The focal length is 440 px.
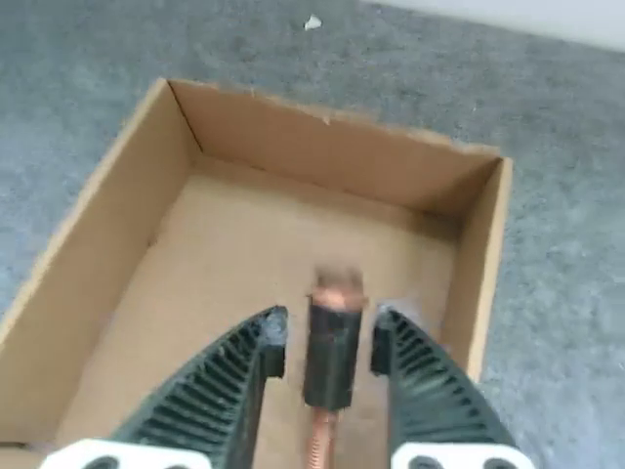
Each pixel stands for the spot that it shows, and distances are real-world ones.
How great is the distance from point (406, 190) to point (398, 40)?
0.381 ft

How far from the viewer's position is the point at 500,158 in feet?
0.576

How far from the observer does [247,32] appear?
27.8 cm

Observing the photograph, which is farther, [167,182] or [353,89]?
[353,89]

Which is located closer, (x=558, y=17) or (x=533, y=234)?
(x=533, y=234)

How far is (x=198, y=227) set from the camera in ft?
0.703

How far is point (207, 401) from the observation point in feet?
0.285

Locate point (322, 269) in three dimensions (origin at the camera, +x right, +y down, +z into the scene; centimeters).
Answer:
(-0.1, 1.6, 20.4)

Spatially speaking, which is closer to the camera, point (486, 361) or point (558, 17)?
point (486, 361)

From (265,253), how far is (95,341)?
82 millimetres

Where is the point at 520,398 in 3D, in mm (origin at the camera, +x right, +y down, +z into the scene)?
(80, 66, 180)

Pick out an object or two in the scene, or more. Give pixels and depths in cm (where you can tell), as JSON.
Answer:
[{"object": "cardboard box", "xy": [322, 146], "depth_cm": 20.1}, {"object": "assembled bolt-in-sleeve", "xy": [332, 357]}]

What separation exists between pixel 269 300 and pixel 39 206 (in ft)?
0.433

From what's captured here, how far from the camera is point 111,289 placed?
7.58 inches

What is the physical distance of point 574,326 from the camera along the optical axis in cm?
19.1

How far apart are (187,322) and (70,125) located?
0.142m

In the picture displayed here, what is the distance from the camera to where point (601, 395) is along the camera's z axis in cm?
17.9

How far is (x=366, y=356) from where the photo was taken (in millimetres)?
188
